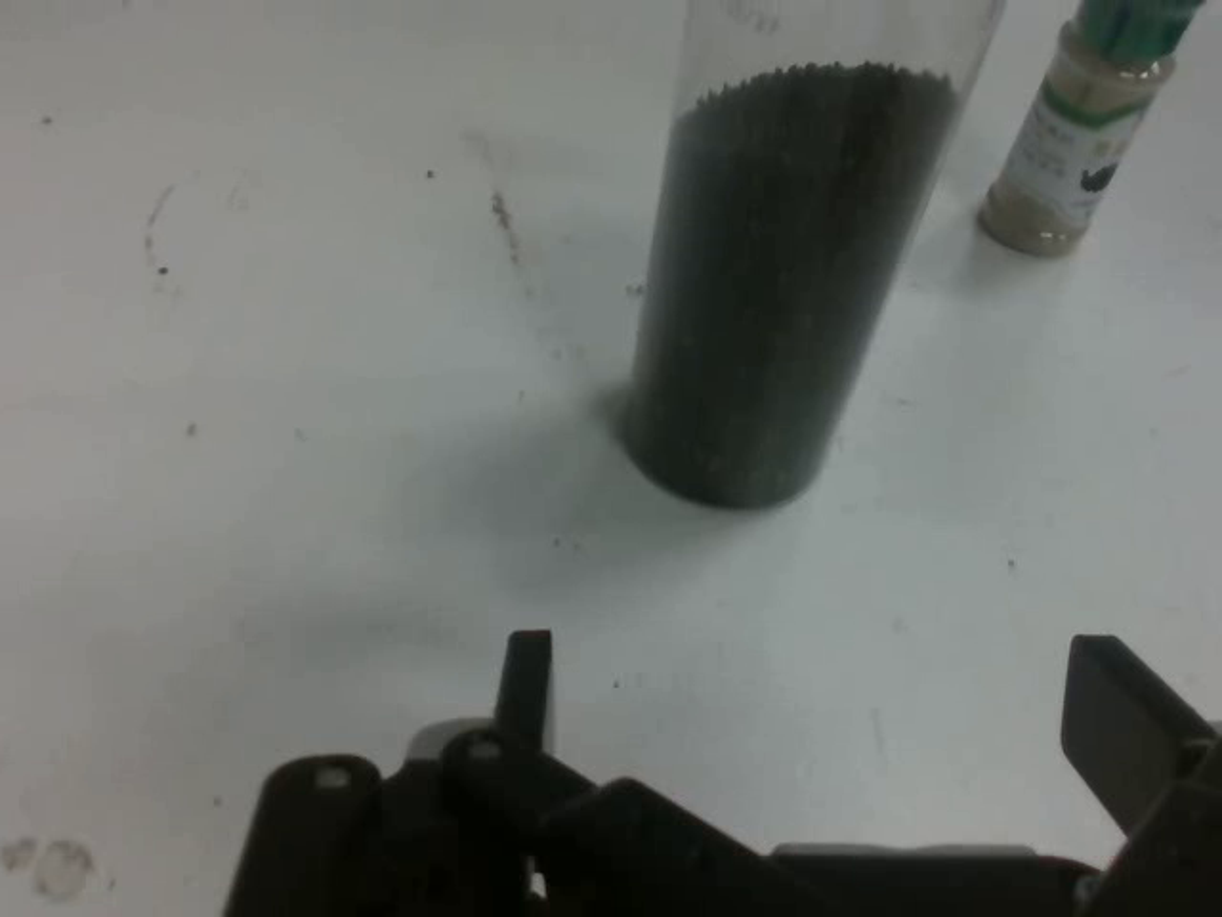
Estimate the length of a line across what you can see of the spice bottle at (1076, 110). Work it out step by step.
True size: about 3.5 cm
Endpoints: (1038, 93), (1133, 136)
Size in pixels = sqrt((1133 - 1038)^2 + (136 - 93)^2) = 104 px
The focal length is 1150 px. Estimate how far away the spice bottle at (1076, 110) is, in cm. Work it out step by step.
Distance from the camera = focal length * true size / size in pixels = 1150 * 3.5 / 104 = 38.7 cm
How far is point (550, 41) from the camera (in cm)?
49.0
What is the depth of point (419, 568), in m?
0.314
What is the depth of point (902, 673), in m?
0.309
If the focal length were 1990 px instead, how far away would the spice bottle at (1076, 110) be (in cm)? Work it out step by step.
Distance from the camera = focal length * true size / size in pixels = 1990 * 3.5 / 104 = 67.0 cm
